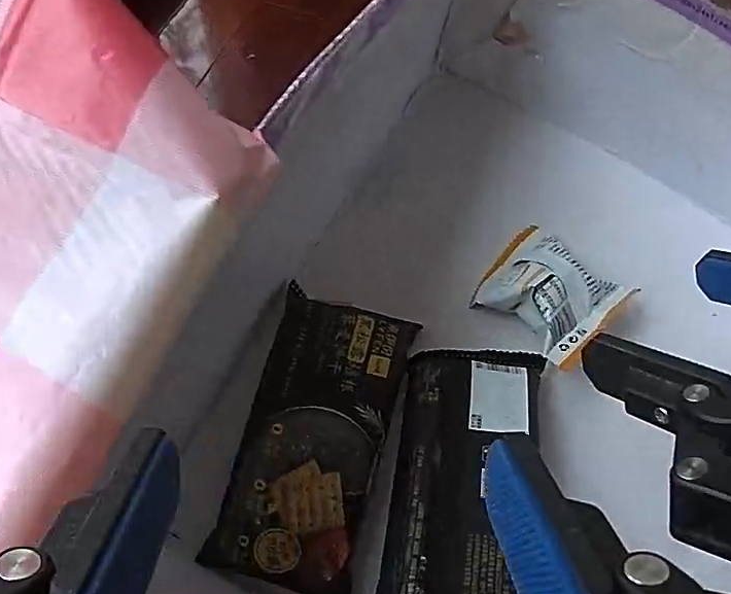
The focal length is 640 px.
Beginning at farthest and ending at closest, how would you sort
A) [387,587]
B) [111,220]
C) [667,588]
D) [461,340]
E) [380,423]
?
[461,340] → [380,423] → [387,587] → [111,220] → [667,588]

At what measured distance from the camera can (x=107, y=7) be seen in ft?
0.495

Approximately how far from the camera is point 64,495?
12.7cm

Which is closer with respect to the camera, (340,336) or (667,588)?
(667,588)

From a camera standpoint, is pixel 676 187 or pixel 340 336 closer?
pixel 340 336

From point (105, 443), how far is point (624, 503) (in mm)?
238

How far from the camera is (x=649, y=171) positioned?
0.340 metres

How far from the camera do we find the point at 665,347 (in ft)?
0.998

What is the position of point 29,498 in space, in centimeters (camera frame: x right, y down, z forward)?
(-7.4, 4.5, 12.1)

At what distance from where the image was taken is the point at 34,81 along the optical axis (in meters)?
0.151

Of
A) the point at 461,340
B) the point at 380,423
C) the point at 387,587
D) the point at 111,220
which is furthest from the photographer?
the point at 461,340

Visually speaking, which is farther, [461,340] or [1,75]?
[461,340]

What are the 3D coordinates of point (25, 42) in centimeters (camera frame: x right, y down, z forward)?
(-9.5, -7.1, 15.0)

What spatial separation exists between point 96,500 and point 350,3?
3.589 ft

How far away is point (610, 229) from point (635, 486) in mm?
137

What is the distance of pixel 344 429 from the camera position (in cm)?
26.1

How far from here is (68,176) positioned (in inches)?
5.90

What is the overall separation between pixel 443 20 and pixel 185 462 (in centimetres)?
25.2

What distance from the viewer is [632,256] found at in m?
0.322

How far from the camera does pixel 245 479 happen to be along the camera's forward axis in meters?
0.250

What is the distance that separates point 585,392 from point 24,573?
0.873 feet

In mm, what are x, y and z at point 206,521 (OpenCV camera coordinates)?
(-67, 96, 254)

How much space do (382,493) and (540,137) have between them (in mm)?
212
